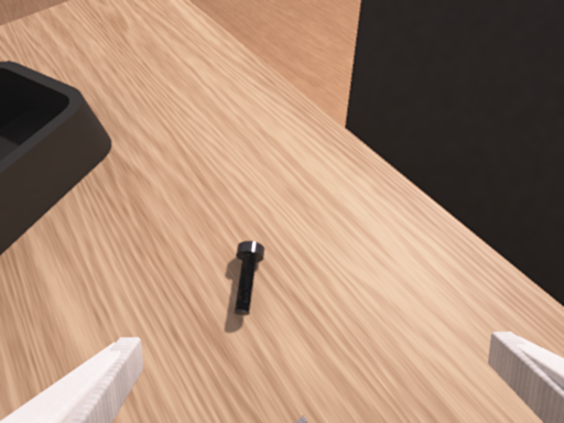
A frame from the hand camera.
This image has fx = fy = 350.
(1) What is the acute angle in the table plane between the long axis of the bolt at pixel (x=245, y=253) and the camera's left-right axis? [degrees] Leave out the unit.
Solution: 85
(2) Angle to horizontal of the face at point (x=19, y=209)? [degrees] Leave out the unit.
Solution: 90
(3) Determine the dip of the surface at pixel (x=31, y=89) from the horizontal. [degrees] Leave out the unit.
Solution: 90
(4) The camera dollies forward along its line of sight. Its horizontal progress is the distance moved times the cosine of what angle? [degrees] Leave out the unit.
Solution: 57
